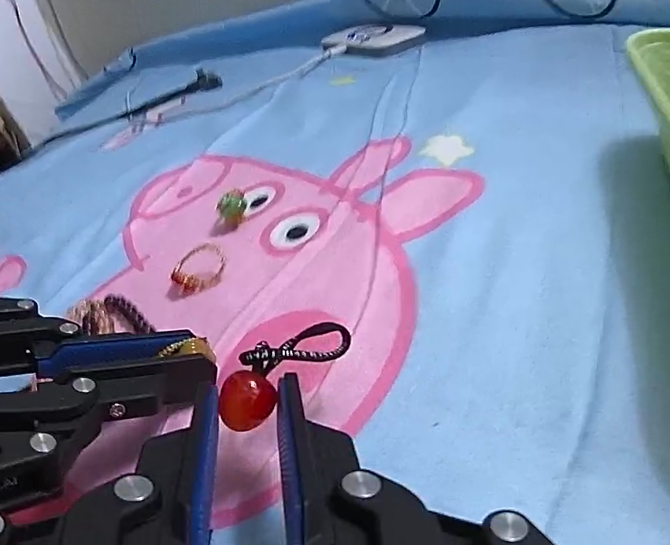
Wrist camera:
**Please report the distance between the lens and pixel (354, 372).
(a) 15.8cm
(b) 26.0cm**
(a) 15.8cm

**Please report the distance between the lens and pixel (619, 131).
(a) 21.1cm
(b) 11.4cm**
(a) 21.1cm

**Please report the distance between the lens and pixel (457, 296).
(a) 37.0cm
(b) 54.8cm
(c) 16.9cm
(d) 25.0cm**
(c) 16.9cm

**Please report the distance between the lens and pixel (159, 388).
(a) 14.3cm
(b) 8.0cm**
(a) 14.3cm

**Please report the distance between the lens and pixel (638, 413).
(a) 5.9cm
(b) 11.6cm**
(b) 11.6cm

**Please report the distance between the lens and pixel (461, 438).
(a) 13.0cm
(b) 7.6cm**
(a) 13.0cm

